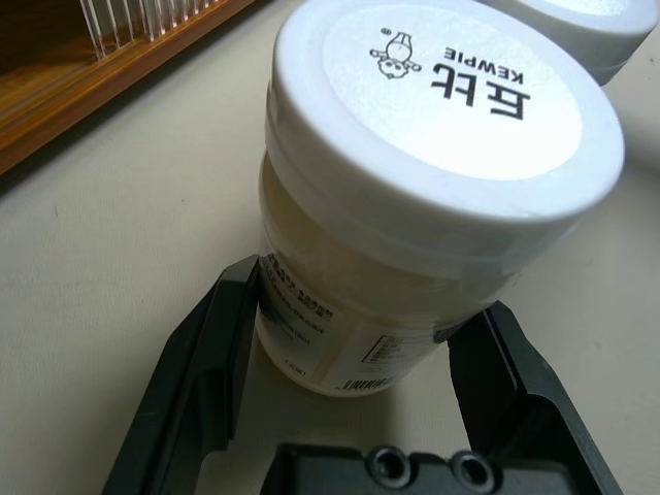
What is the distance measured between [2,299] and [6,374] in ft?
0.078

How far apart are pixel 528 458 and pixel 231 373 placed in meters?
0.056

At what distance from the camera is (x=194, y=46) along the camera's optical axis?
0.213 metres

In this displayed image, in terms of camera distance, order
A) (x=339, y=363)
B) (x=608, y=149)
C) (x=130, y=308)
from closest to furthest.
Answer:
(x=608, y=149), (x=339, y=363), (x=130, y=308)

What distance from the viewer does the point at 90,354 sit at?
0.111m

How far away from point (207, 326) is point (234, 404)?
0.015 metres

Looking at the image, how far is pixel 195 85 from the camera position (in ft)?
0.633

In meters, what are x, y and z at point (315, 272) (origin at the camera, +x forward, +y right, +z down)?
(0.068, -0.002, 0.004)

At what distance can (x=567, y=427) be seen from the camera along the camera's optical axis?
65 millimetres

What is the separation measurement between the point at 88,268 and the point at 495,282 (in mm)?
120

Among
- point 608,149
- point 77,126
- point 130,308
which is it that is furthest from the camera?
point 77,126

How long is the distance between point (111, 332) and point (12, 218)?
59mm

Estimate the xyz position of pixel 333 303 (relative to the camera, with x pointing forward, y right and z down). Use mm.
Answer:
(71, 1, 10)

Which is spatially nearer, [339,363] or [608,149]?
[608,149]

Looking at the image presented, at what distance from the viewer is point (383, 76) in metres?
0.062

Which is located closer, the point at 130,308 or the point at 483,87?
the point at 483,87

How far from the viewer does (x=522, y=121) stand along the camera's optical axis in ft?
0.204

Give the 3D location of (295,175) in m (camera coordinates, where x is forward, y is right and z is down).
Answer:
(0.060, -0.005, -0.011)

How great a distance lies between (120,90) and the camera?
0.168 meters

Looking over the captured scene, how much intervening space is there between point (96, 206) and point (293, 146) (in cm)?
11.4

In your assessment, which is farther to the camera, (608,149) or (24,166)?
(24,166)

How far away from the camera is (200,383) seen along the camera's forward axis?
0.223ft

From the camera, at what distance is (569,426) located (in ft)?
0.213
